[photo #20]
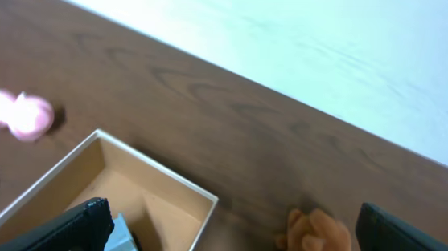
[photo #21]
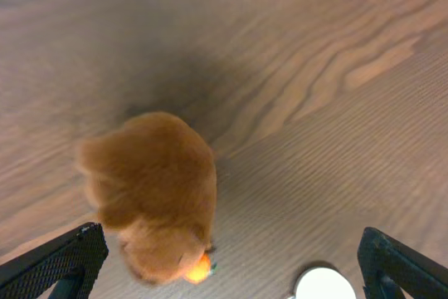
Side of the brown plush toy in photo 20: right.
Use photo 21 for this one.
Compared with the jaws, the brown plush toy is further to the left in the image.
